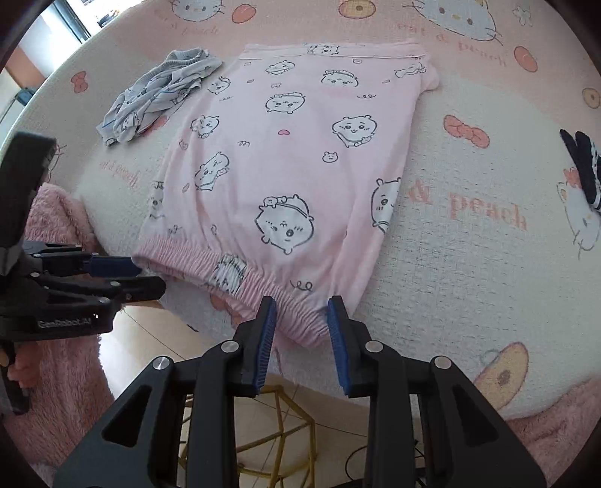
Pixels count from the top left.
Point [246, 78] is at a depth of 9.5 inches.
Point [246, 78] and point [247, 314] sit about 11.4 inches from each other.
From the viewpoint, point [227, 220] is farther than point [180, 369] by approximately 3.8 inches.
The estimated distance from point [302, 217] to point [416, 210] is 3.2 inches.
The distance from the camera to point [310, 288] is 5.5 inches.
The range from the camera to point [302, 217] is 6.3 inches.
